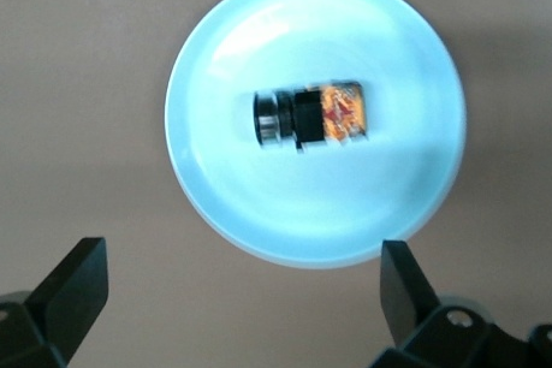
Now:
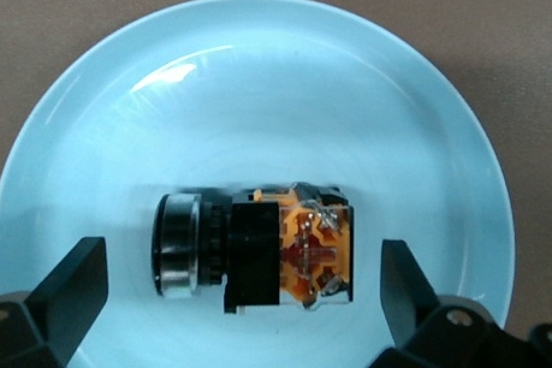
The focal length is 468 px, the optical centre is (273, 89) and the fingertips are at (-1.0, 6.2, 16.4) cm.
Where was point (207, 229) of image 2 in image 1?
[282, 107]
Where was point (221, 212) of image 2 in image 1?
[289, 97]
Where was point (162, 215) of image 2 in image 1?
[257, 103]
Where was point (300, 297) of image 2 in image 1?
[336, 136]
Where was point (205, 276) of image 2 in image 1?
[284, 132]
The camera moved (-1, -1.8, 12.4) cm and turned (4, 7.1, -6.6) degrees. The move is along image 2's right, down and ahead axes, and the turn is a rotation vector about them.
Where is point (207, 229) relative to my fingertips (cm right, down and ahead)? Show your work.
Match in image 1: (282, 107)
Lens distortion: small
Corrected for the turn = (282, 107) rotated by (-4, -7.1, 6.6) degrees = (220, 138)
Disparity in y = 138 − 229 = -91 px
Pixels from centre = 138 − 89 = 49 px
Depth = (focal length × move down − pixels from centre × move ahead) / disparity = (468 × (-1.8) − 49 × 12.4) / (-91) = (-842.4 − 607.6) / (-91) = -1450 / (-91) = 15.9 cm
Right of the camera = (x − centre x) × depth / focal length = (207 − 273) × 15.9 / 468 = -2.2 cm
Down from the camera = (y − centre y) × depth / focal length = (229 − 89) × 15.9 / 468 = 4.8 cm
From the fingertips = (right, down, depth) − fingertips = (-2.2, 4.8, 15.9) − (-1.0, 6.2, 16.4) = (-1.2, -1.4, -0.5) cm
Between the fingers? maybe
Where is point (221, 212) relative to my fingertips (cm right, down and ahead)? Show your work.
Match in image 1: (289, 97)
Lens distortion: small
Corrected for the turn = (289, 97) rotated by (-4, -7.1, 6.6) degrees = (228, 128)
Disparity in y = 128 − 212 = -84 px
Pixels from centre = 128 − 89 = 39 px
Depth = (focal length × move down − pixels from centre × move ahead) / disparity = (468 × (-1.8) − 39 × 12.4) / (-84) = (-842.4 − 483.6) / (-84) = -1326 / (-84) = 15.8 cm
Right of the camera = (x − centre x) × depth / focal length = (221 − 273) × 15.8 / 468 = -1.8 cm
Down from the camera = (y − centre y) × depth / focal length = (212 − 89) × 15.8 / 468 = 4.2 cm
From the fingertips = (right, down, depth) − fingertips = (-1.8, 4.2, 15.8) − (-1.0, 6.2, 16.4) = (-0.8, -2.0, -0.6) cm
Between the fingers? no
